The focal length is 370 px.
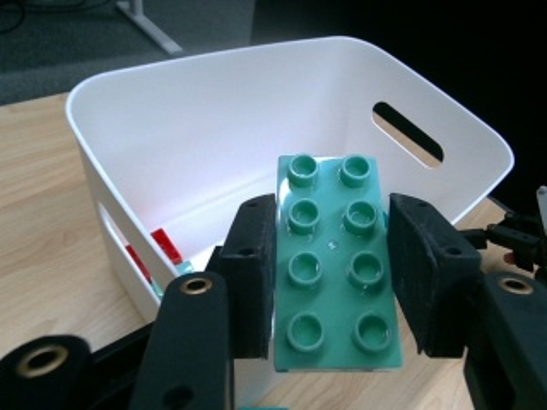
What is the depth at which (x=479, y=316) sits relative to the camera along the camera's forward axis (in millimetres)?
67

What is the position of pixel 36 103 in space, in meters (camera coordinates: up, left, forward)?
(0.104, 0.242, 0.391)

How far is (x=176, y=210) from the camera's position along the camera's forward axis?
32.7 centimetres

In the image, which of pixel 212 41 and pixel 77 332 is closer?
pixel 77 332

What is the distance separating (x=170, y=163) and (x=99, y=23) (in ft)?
5.887

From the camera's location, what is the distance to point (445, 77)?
78.5 centimetres

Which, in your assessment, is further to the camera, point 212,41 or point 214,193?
point 212,41

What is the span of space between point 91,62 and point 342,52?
4.905ft

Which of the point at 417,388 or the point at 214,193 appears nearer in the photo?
the point at 417,388

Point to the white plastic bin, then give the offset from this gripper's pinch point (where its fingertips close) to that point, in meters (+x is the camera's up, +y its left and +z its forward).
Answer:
[190, 94], offset (0.082, 0.074, 0.146)

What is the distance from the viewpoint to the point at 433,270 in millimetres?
72

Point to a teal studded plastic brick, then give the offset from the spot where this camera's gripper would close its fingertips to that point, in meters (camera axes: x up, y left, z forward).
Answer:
(335, 263), offset (-0.010, 0.000, -0.009)

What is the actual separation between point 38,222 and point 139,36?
1.685 meters

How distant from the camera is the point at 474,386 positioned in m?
0.067

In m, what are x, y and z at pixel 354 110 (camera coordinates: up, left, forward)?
(0.093, -0.080, 0.360)

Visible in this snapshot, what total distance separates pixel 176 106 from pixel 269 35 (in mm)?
1092

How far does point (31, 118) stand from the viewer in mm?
376

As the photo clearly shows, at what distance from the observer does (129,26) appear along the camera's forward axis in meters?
1.768

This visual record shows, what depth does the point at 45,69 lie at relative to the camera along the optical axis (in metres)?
1.425
